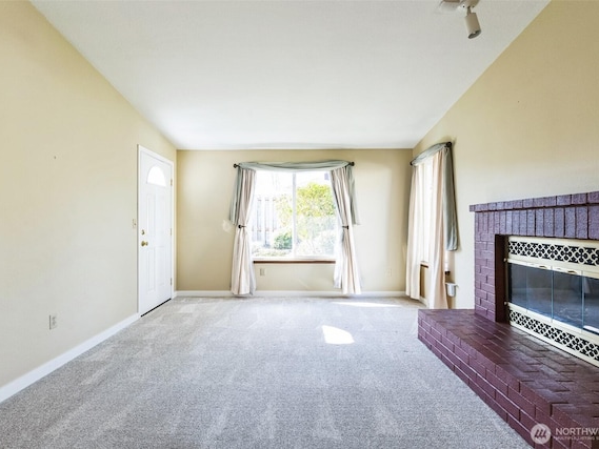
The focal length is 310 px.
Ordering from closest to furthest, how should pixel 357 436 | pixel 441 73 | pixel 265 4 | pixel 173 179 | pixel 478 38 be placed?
pixel 357 436 < pixel 265 4 < pixel 478 38 < pixel 441 73 < pixel 173 179

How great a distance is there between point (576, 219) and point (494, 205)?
698 mm

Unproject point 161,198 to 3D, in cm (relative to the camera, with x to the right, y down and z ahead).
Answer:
(-191, -36, 419)

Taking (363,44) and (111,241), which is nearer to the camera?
(363,44)

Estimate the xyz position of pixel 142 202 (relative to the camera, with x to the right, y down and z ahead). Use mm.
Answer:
(-1891, -265, 3632)

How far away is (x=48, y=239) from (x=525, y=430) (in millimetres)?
3154

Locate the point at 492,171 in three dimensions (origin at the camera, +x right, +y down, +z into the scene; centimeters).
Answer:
(173, -47, 281)

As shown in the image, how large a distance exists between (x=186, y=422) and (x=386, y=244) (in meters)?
3.80

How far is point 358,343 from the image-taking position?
2842 mm

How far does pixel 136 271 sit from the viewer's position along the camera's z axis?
347 cm

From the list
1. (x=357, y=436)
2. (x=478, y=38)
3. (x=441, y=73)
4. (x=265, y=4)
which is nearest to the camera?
(x=357, y=436)

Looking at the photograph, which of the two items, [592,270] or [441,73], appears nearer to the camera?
[592,270]

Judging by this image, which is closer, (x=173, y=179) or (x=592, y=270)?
(x=592, y=270)

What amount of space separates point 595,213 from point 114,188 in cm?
371

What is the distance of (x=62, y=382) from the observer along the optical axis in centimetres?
205

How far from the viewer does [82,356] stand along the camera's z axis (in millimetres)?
2449

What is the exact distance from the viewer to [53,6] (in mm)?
1981

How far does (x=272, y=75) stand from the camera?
9.00ft

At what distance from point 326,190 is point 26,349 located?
3.93 meters

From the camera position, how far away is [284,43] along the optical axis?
2326 millimetres

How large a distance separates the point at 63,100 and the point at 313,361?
9.25 ft

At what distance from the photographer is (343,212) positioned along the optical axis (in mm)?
4698

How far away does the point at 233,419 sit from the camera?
5.58 feet
